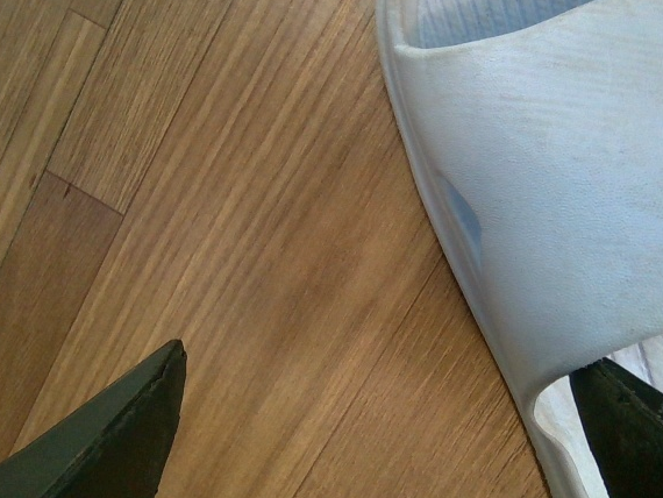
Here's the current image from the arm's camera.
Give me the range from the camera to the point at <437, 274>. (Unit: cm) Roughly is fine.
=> The camera sees the point at <437, 274> at a depth of 15cm.
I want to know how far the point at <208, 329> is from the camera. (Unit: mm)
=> The distance between the lens and the point at <208, 329> is 163mm.
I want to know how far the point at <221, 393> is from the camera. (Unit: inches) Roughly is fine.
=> The camera sees the point at <221, 393> at a depth of 6in.
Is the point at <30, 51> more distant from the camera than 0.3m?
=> no
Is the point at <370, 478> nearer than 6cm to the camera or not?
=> no
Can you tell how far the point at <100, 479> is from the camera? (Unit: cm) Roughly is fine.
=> In camera coordinates, the point at <100, 479> has a depth of 7cm.
